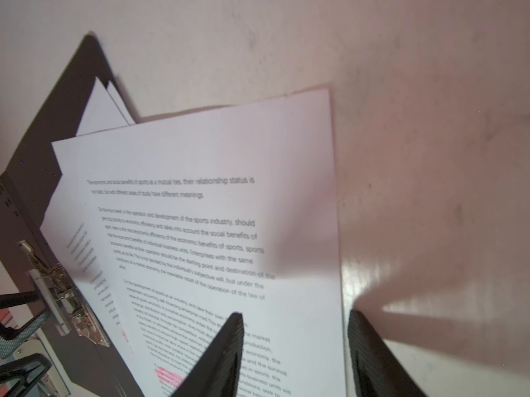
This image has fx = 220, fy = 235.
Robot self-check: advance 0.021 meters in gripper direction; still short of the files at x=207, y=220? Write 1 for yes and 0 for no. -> 1
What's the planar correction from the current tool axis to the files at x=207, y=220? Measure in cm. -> Shift 4.4 centimeters left and 2.4 centimeters up.
